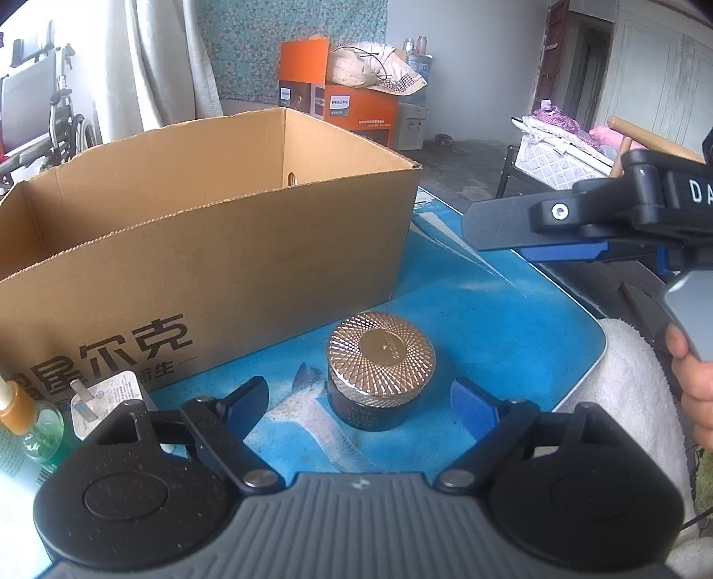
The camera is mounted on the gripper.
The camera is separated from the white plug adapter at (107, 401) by 4.7 in.
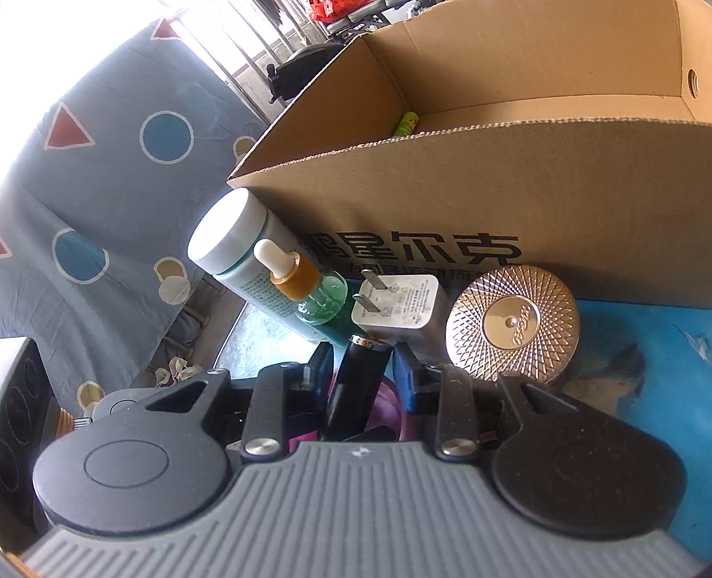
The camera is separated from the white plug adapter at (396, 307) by 6.1 in.
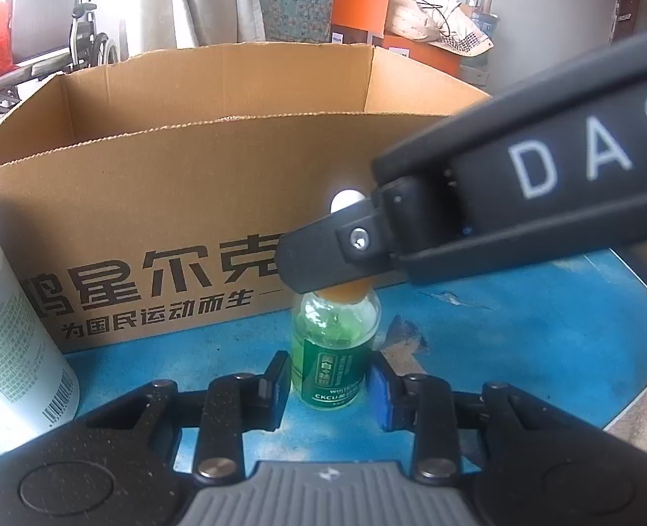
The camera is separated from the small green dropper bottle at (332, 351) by 4.7 in.
